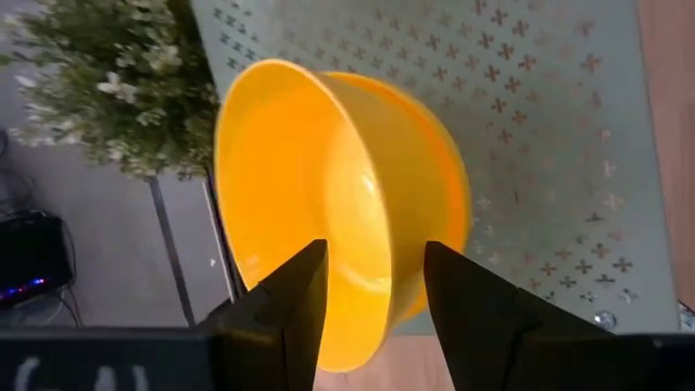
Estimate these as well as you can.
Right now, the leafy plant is 22.3 centimetres from the gripper tips.
